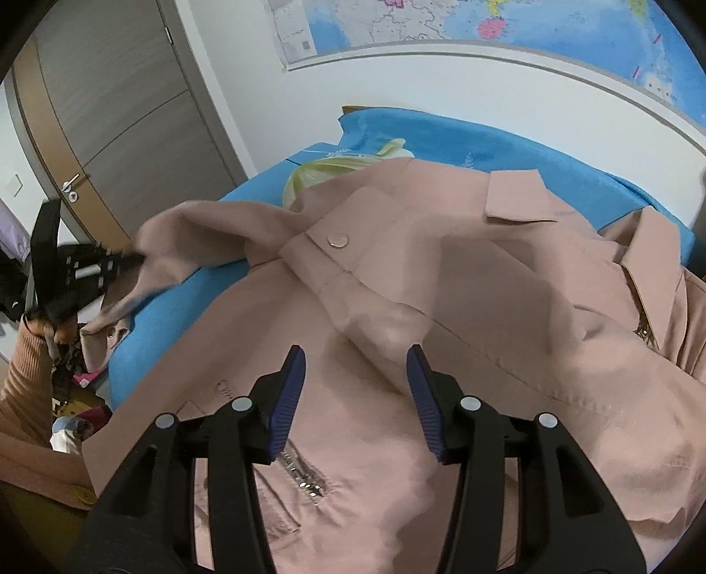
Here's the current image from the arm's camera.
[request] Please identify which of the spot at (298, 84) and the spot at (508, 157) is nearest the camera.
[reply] The spot at (508, 157)
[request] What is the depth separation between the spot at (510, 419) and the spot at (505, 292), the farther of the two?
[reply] 7.8 centimeters
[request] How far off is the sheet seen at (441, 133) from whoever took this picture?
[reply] 31.2 centimeters
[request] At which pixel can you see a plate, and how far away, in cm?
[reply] This image doesn't seem to have a plate in it.
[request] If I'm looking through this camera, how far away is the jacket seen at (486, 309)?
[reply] 14.5 centimeters
